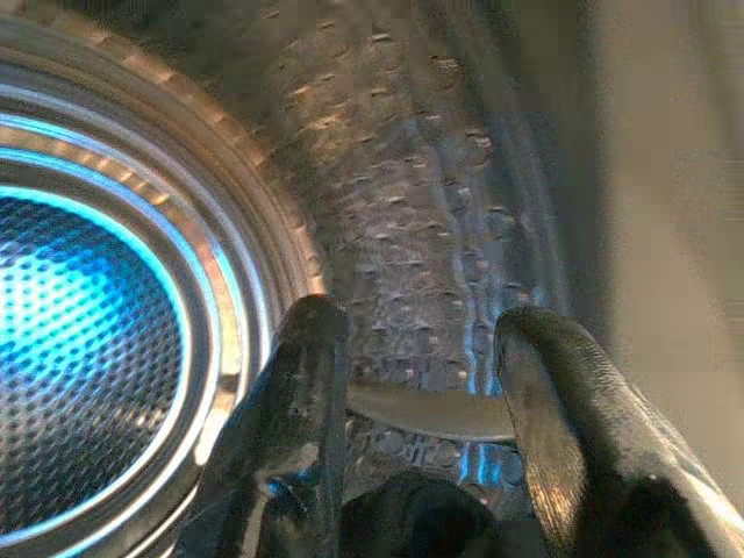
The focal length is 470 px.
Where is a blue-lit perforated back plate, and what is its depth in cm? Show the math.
Pixel: (91, 349)
Edges: (91, 220), (91, 496)
Span in pixels = 496 - 220 = 276 px
True span: about 26.7 cm
Depth = focal length * true span / span in pixels = 470 * 26.7 / 276 = 45.5 cm
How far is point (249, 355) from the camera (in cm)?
51.6
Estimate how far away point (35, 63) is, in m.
0.387
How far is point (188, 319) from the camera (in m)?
0.498
